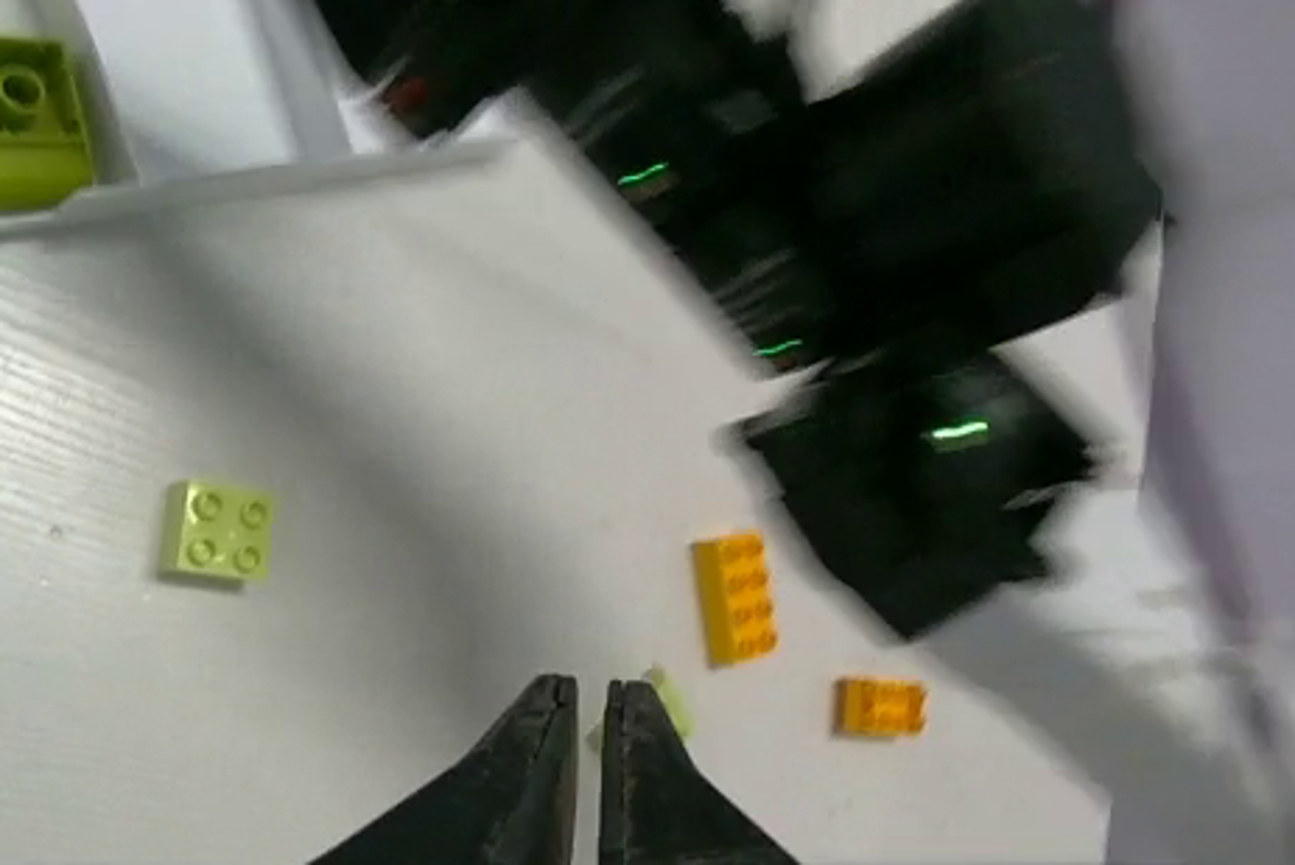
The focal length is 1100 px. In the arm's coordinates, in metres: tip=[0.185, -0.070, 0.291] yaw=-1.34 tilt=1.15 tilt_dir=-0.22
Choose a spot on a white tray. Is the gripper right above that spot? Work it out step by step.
White tray: at (225, 99)
Spot straight below the gripper: (17, 677)
Offset right in the picture ≈ 0.058 m
Offset up in the picture ≈ 0.211 m
Picture right, in the arm's axes = (cos(yaw), sin(yaw)) = (cos(-1.34), sin(-1.34)) = (0.229, -0.973)
Picture up, in the arm's axes = (-sin(yaw), cos(yaw)) = (0.973, 0.229)
Move = offset right × picture right + offset up × picture up = 0.058 × (0.229, -0.973) + 0.211 × (0.973, 0.229) = (0.219, -0.008) m
Goal = tip + move = (0.185, -0.070) + (0.219, -0.008) = (0.404, -0.078) m
Distance to move = √(0.219² + (-0.008)²) = 0.219 m
Lined up (within 0.02 m)? 0.219 ≥ 0.02, so no
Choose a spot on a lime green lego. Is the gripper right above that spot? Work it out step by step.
Lime green lego: at (15, 85)
Spot straight below the gripper: (17, 677)
Offset right in the picture ≈ -0.014 m
Offset up in the picture ≈ 0.185 m
Picture right, in the arm's axes = (cos(yaw), sin(yaw)) = (cos(-1.34), sin(-1.34)) = (0.229, -0.973)
Picture up, in the arm's axes = (-sin(yaw), cos(yaw)) = (0.973, 0.229)
Move = offset right × picture right + offset up × picture up = -0.014 × (0.229, -0.973) + 0.185 × (0.973, 0.229) = (0.177, 0.056) m
Goal = tip + move = (0.185, -0.070) + (0.177, 0.056) = (0.362, -0.014) m
Distance to move = √(0.177² + 0.056²) = 0.186 m
Lined up (within 0.02 m)? 0.186 ≥ 0.02, so no
